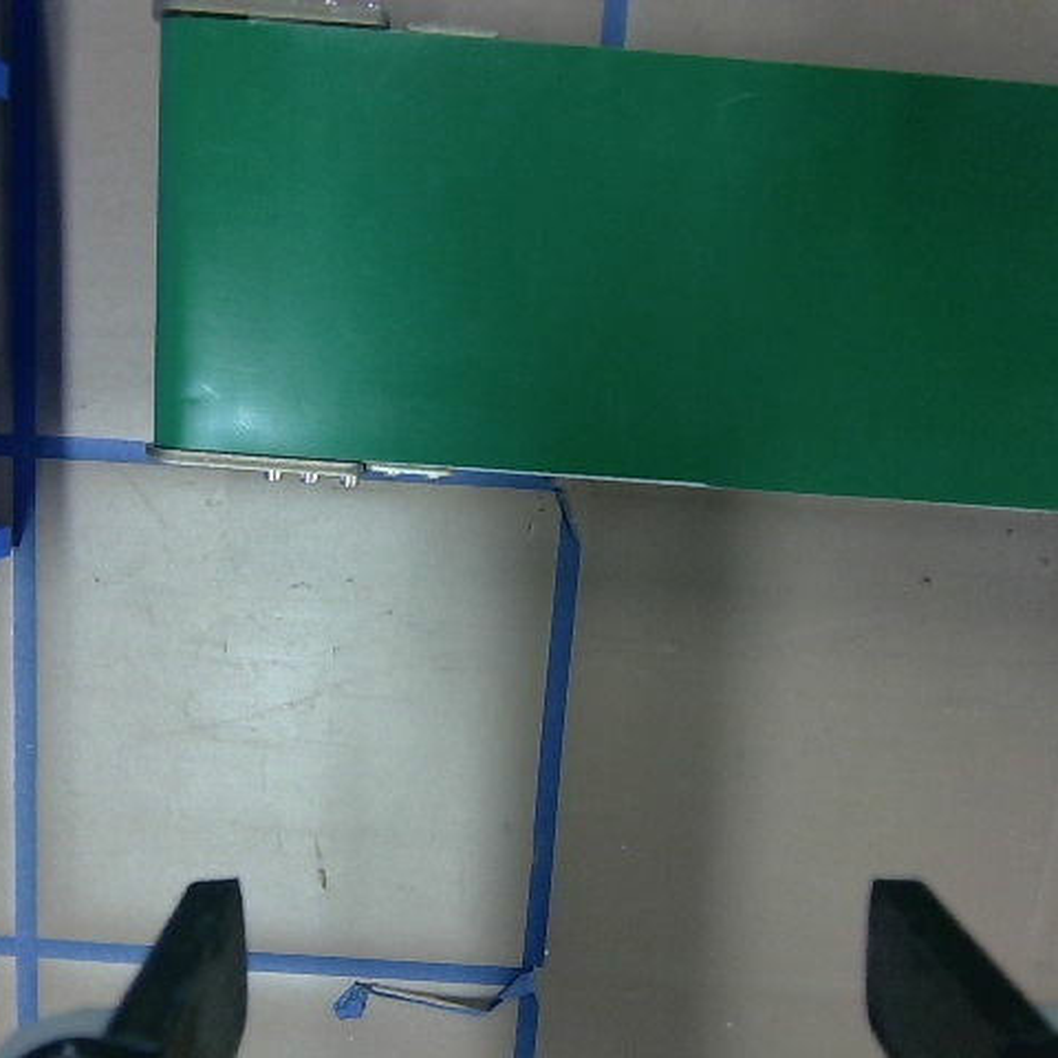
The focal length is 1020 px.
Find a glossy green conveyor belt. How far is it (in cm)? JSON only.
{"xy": [448, 252], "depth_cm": 36.9}
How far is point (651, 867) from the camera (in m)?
0.48
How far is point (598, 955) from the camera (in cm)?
48.9
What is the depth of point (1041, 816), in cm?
47.9
